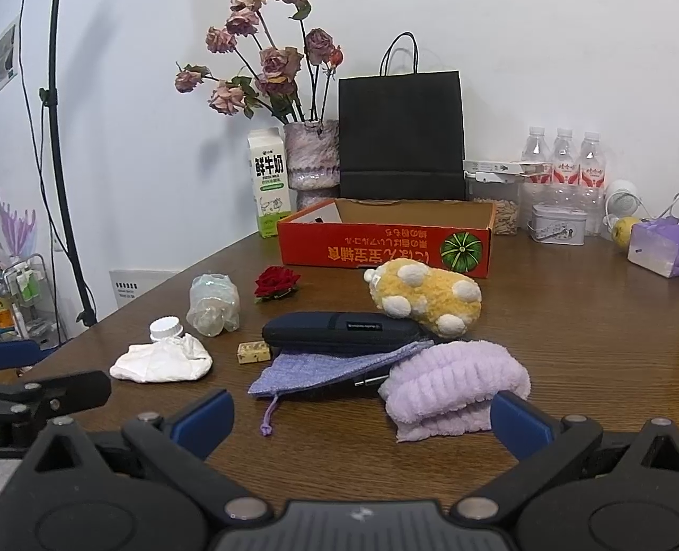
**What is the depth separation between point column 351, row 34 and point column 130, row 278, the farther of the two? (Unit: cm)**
49.1 centimeters

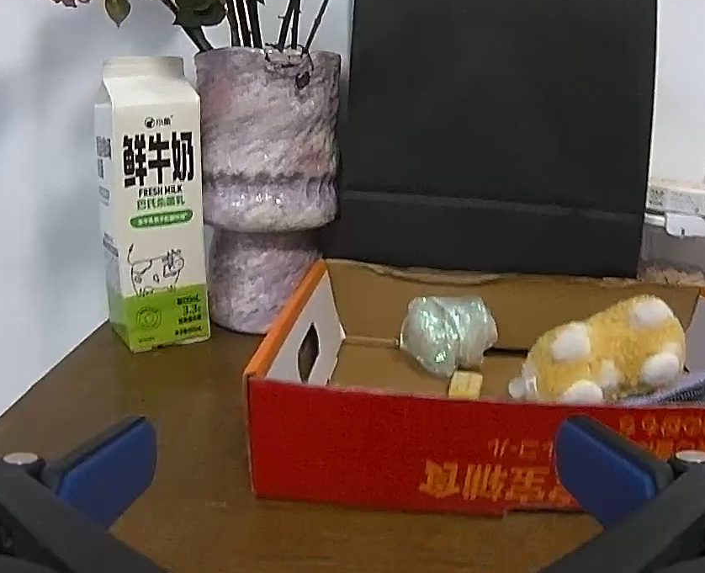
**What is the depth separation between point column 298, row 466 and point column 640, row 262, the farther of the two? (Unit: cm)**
21.5 centimeters

